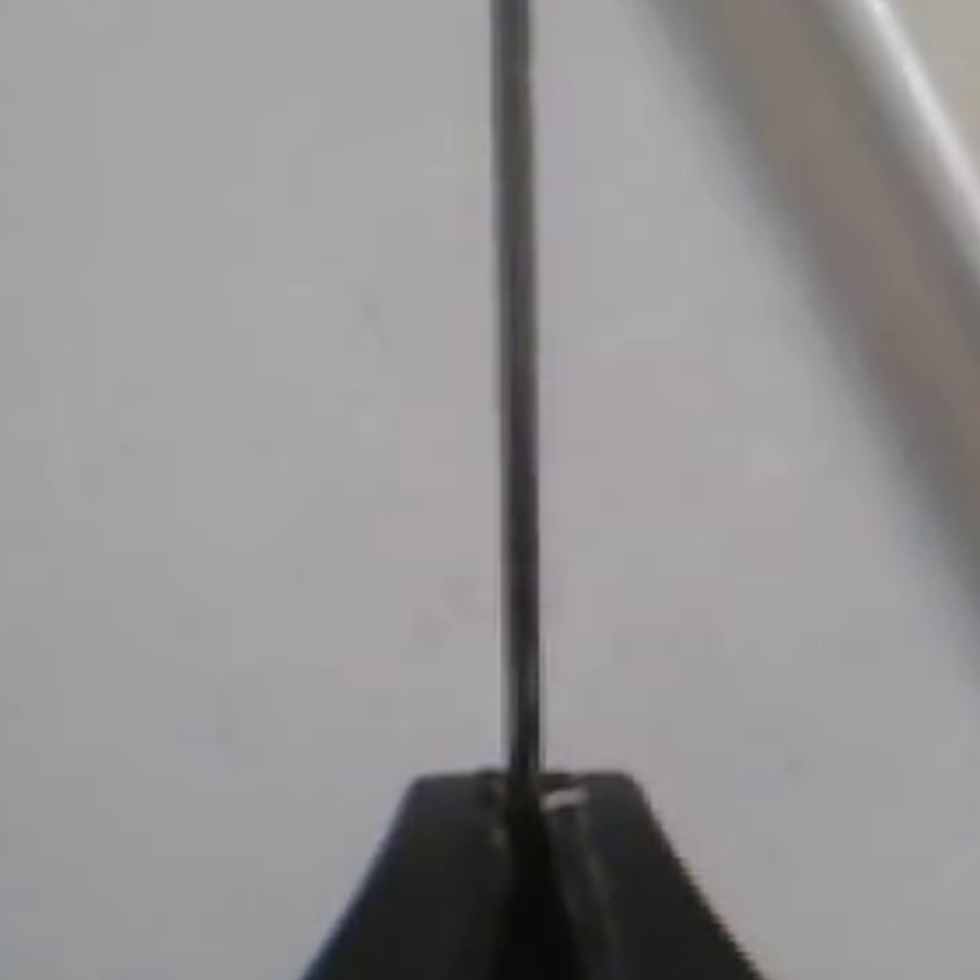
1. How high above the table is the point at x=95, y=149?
It's 0 mm up.
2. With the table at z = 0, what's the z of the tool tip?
I'd estimate 62 mm.
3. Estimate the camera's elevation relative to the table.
It's 181 mm up.
